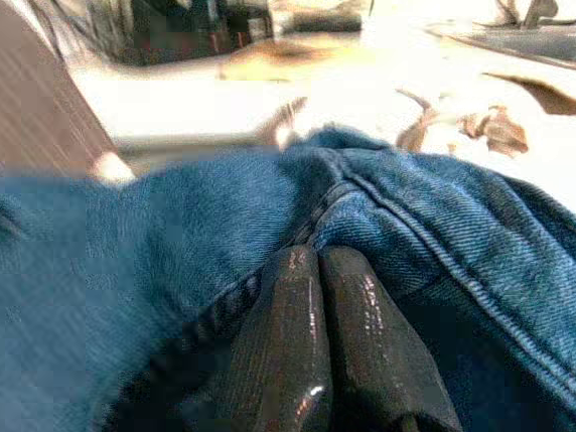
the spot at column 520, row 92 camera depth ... 17.7 inches.
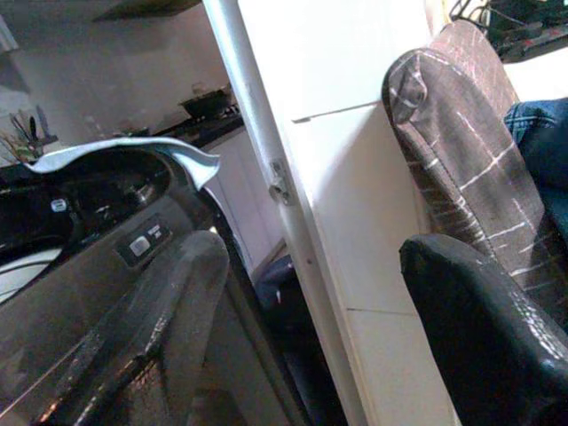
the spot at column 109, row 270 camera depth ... 11.7 inches.
